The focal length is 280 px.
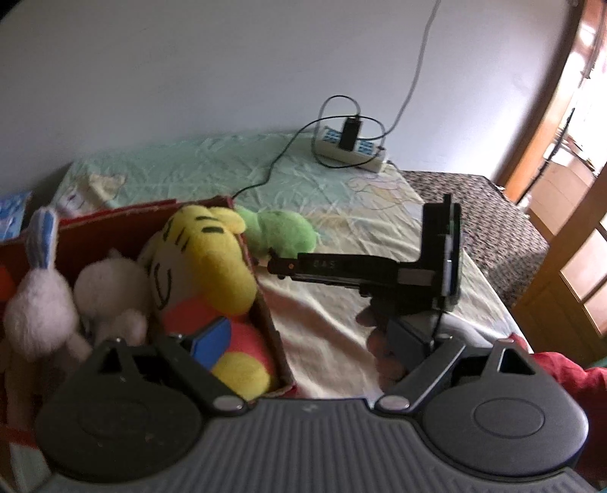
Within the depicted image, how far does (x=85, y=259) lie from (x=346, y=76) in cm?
65.6

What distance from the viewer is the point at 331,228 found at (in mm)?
451

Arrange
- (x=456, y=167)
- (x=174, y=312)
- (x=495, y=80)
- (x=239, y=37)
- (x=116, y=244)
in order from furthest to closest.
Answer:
(x=456, y=167) > (x=495, y=80) > (x=239, y=37) > (x=116, y=244) > (x=174, y=312)

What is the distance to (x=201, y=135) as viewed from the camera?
22.73 inches

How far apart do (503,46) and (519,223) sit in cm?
69.3

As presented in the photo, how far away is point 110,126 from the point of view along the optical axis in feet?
1.487

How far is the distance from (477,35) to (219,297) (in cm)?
98.5

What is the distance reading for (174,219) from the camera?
0.197 m

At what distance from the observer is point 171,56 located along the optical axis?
41.2 centimetres

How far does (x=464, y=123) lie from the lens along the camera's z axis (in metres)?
0.842

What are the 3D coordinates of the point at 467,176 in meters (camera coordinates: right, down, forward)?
(0.659, -0.320, 1.047)

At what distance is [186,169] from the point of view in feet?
1.613

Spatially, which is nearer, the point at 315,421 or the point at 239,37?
the point at 315,421

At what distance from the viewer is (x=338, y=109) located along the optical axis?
0.662m

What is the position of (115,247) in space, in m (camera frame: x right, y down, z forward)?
(-0.198, -0.005, 0.233)

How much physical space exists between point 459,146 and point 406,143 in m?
0.278

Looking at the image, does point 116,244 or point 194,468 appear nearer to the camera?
point 194,468

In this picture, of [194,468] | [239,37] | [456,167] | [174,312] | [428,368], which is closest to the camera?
[194,468]

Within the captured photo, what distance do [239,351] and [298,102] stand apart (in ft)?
2.020

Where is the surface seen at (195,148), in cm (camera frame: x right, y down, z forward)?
(-25.5, -22.5, 54.6)

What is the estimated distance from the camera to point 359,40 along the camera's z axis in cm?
52.5

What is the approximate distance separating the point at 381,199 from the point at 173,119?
0.480 meters

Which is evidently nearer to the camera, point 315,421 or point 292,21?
point 315,421
